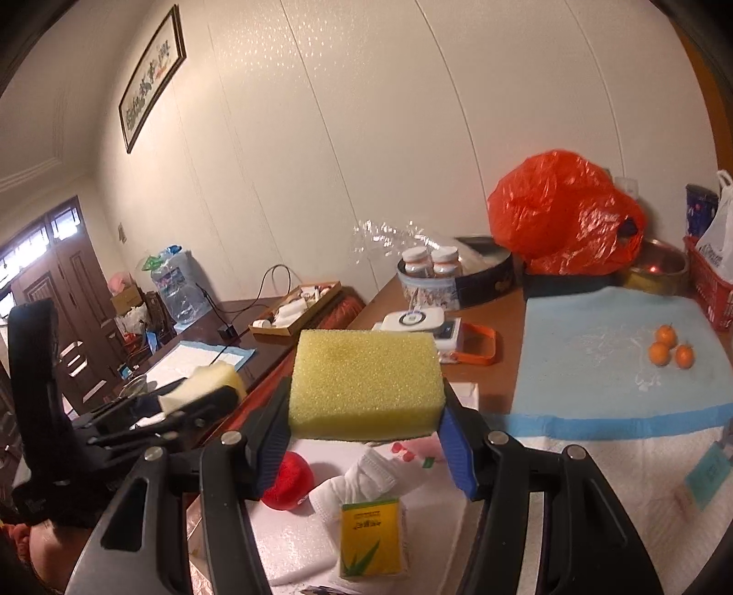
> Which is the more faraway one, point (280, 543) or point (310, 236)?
Point (310, 236) sits farther back.
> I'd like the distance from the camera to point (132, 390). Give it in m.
It's about 0.72 meters away.
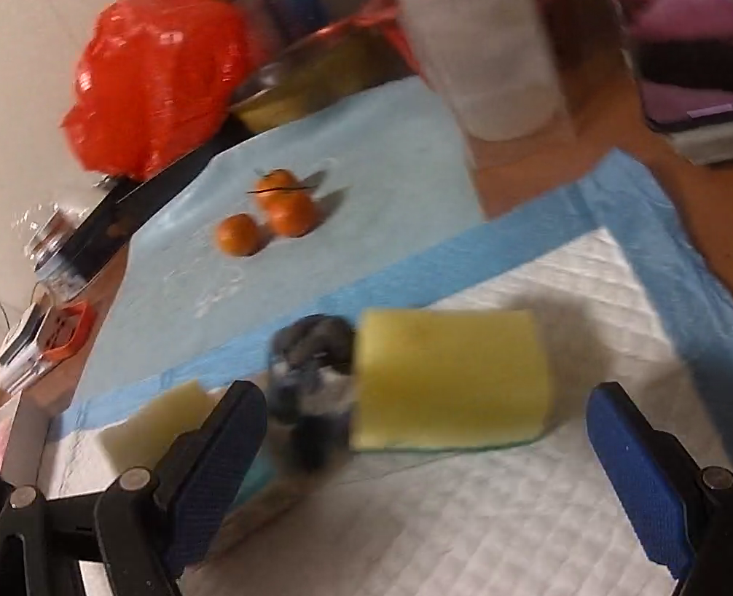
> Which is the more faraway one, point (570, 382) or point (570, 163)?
Point (570, 163) sits farther back.
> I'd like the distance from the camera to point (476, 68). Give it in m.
It's about 0.22 meters away.
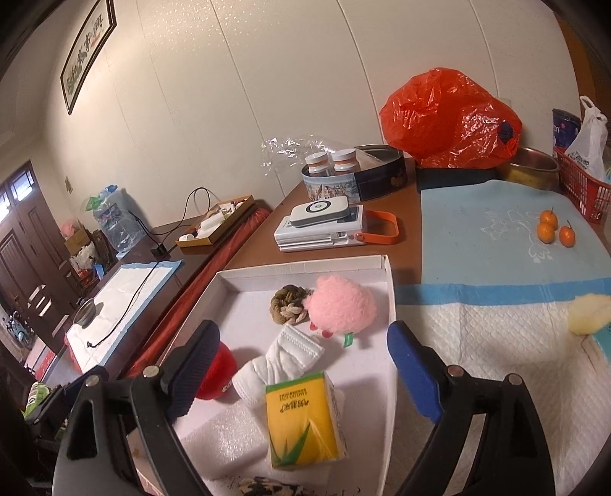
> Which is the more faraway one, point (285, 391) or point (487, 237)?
Point (487, 237) sits farther back.
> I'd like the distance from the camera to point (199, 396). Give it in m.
It's about 0.19 meters away.
